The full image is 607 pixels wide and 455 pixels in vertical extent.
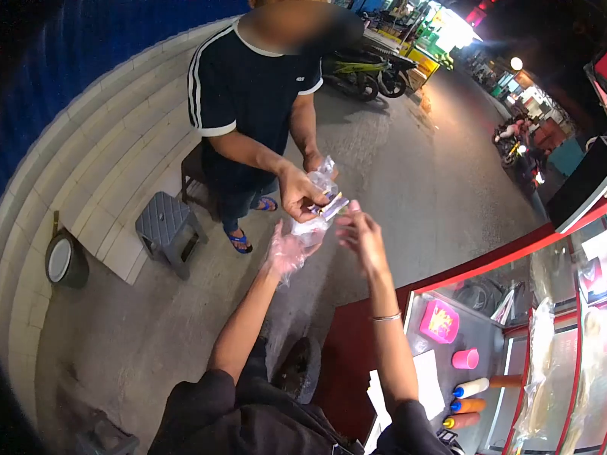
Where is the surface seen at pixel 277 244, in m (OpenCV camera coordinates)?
(-0.061, 0.039, 0.551)

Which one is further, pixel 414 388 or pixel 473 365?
pixel 473 365

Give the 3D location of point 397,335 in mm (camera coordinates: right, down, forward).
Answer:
(161, 191, 355)

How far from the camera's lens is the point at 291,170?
1.527 feet

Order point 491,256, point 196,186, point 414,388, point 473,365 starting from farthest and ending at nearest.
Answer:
point 196,186 > point 473,365 > point 491,256 > point 414,388

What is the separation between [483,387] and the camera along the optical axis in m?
0.51

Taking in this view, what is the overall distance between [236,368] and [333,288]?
134.4cm

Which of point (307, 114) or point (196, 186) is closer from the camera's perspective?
point (307, 114)

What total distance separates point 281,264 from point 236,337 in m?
0.20

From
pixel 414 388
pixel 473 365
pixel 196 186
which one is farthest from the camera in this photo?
pixel 196 186

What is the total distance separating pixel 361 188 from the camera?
2217 mm

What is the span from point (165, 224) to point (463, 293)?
237.1 cm

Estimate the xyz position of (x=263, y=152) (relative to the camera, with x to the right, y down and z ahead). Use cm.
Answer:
(-9.3, -17.0, 50.7)

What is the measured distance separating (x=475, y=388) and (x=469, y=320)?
28.9 centimetres

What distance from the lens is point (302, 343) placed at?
4.102ft

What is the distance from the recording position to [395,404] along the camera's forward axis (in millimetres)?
313

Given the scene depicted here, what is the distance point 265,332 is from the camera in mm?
1315

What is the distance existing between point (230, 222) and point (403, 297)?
1.22 m

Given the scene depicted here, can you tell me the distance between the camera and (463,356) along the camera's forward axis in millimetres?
554

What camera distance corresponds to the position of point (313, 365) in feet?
3.12

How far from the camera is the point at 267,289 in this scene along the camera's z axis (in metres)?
0.51

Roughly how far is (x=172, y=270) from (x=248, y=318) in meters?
1.11
